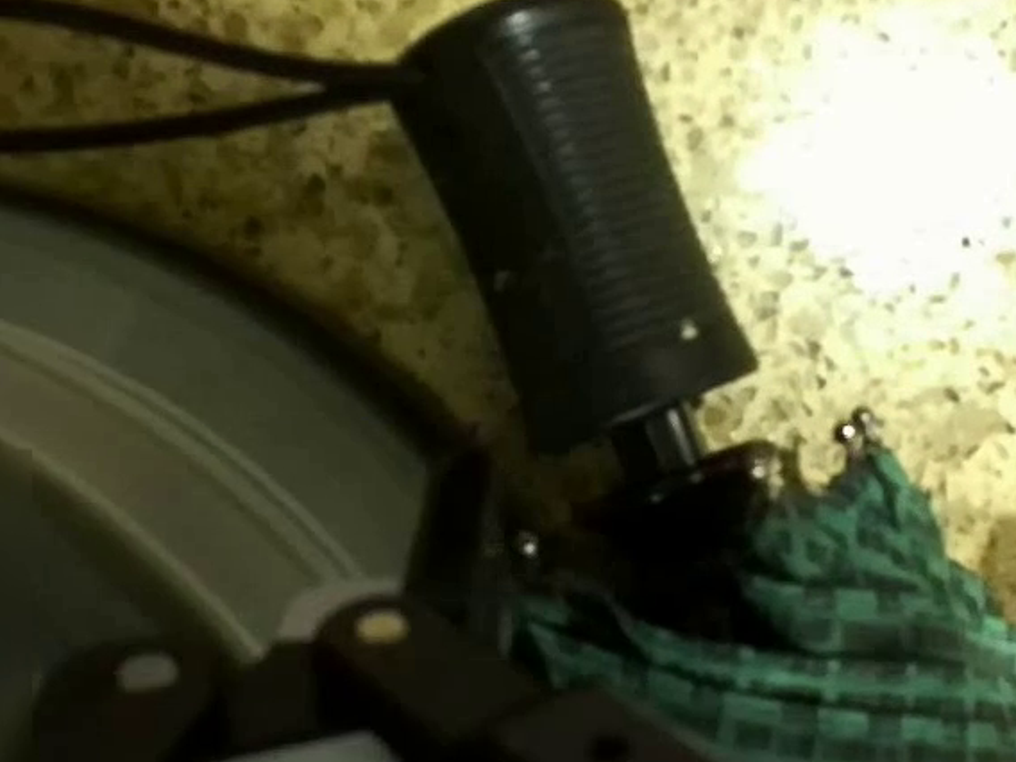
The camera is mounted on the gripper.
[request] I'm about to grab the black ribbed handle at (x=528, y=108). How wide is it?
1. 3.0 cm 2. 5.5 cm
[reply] 1. 3.0 cm
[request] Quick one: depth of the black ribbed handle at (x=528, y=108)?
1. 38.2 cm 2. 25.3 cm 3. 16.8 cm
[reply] 3. 16.8 cm
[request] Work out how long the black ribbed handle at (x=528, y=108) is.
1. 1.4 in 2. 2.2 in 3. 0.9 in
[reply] 2. 2.2 in
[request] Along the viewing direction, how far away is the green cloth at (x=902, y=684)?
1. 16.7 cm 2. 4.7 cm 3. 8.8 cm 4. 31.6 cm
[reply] 1. 16.7 cm
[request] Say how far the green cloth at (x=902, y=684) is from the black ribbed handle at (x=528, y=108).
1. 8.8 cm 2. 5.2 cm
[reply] 1. 8.8 cm
